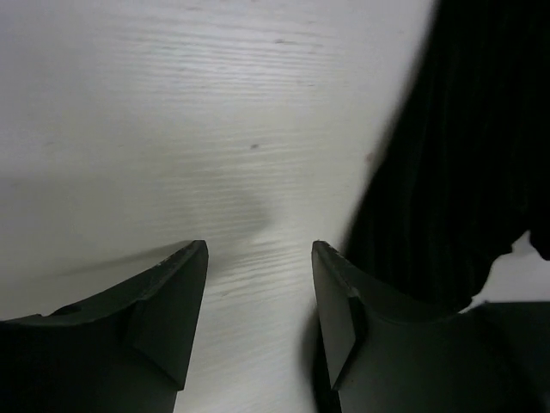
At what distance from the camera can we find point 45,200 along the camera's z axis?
0.12 metres

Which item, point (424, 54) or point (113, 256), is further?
point (424, 54)

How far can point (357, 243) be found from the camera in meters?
0.20

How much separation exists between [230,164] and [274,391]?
0.444 ft

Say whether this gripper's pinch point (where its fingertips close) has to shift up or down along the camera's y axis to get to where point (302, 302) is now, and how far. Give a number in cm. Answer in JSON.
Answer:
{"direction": "down", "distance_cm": 3.5}

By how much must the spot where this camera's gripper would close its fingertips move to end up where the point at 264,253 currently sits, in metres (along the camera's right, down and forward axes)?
(0.002, 0.005, 0.023)

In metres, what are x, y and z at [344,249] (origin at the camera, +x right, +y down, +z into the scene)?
(0.044, 0.023, 0.196)

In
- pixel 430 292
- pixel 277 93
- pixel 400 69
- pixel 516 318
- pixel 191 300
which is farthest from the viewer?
pixel 430 292

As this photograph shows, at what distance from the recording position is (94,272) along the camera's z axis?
137mm

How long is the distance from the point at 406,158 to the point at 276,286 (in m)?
0.10

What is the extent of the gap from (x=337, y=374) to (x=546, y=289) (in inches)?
13.48

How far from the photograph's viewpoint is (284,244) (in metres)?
0.18

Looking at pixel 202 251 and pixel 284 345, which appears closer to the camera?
pixel 202 251

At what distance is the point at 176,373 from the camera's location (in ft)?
0.34

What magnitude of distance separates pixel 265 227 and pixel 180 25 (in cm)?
9.6

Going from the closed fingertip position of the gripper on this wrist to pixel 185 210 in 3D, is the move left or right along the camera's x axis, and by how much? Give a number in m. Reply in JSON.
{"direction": "left", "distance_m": 0.032}

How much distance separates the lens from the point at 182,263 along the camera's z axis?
0.371 feet

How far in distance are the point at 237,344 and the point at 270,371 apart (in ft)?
0.10

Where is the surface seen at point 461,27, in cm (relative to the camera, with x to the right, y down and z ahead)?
(11.2, -10.7, 19.4)

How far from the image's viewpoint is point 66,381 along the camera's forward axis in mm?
54

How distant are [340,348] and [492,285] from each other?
0.25 m

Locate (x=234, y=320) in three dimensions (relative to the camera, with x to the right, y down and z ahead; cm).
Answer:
(-1.8, 5.6, 17.3)

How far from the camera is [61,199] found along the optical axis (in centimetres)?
12.7

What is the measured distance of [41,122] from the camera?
11.9 cm

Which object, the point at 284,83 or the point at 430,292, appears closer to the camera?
the point at 284,83

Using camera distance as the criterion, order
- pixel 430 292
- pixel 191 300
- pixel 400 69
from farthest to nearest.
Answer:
pixel 430 292 → pixel 400 69 → pixel 191 300

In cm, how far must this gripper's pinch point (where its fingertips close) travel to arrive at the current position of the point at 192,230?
3.1
